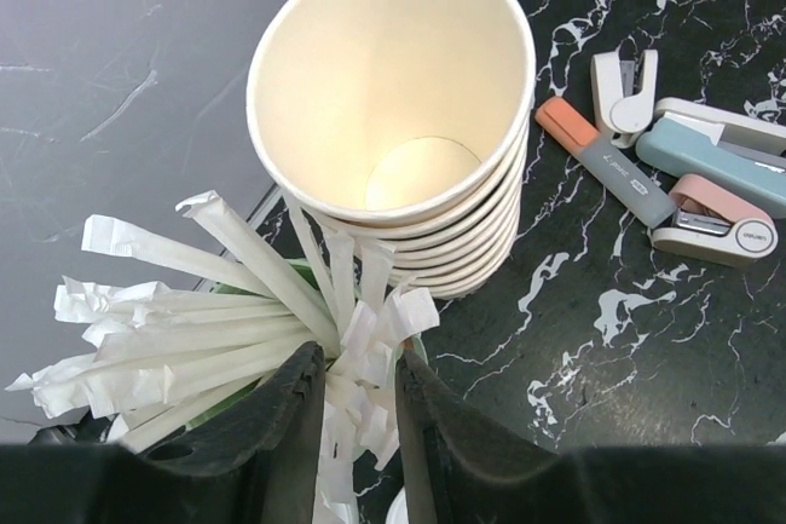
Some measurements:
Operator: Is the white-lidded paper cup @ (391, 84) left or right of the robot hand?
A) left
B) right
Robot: B)
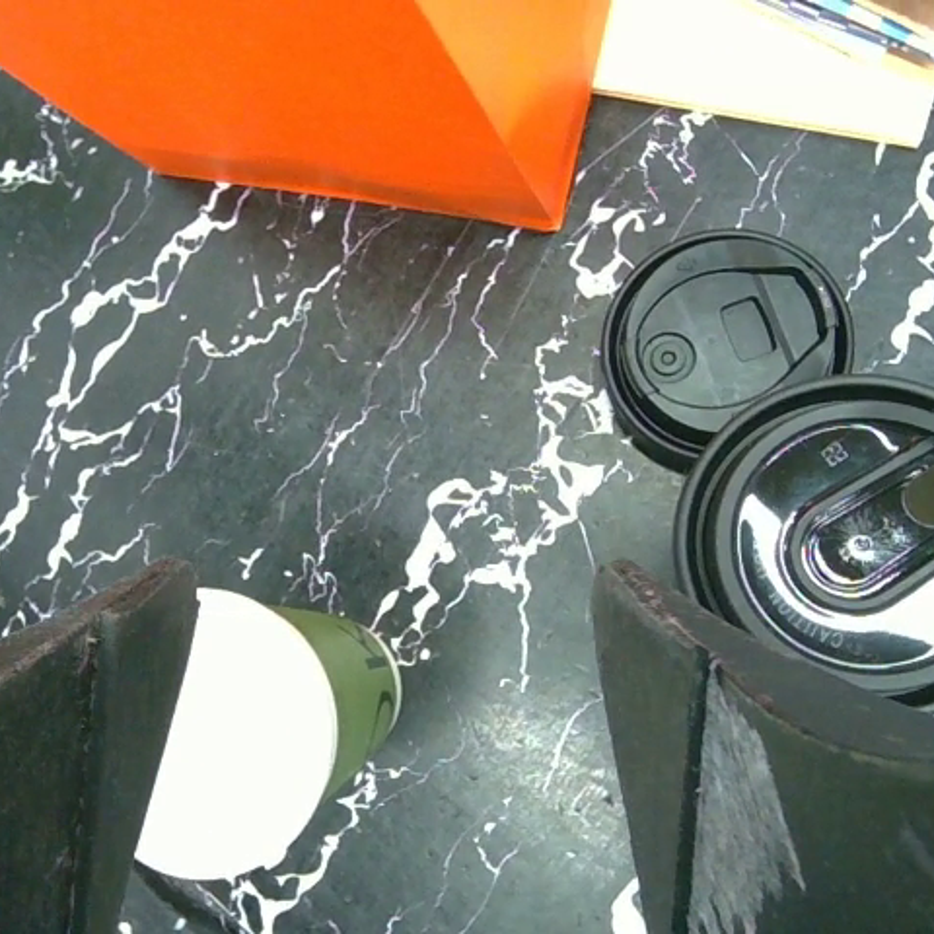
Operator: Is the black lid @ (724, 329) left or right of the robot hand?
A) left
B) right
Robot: B)
